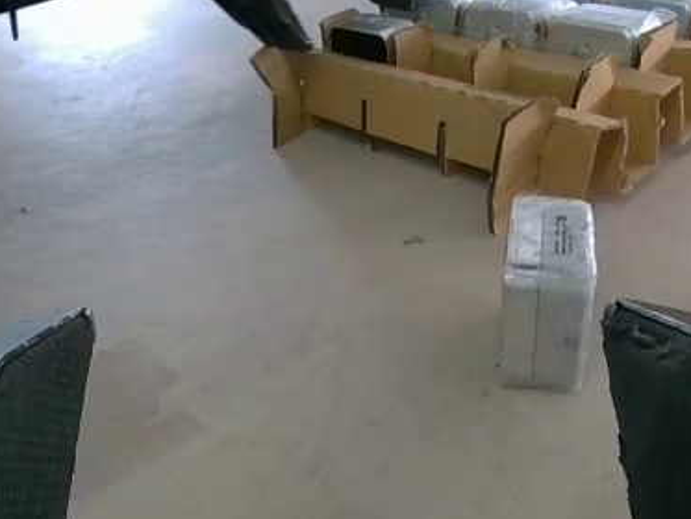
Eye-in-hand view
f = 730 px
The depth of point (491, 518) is 179 millimetres.
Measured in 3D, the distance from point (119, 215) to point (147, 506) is 168 millimetres.
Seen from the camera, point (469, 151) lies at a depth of 312 millimetres.
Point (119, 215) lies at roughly 323 millimetres from the camera.
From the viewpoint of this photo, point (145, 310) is 262 millimetres away.
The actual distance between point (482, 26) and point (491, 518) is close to 256 millimetres.
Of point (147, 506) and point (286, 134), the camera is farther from point (286, 134).
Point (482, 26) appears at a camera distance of 363 millimetres.
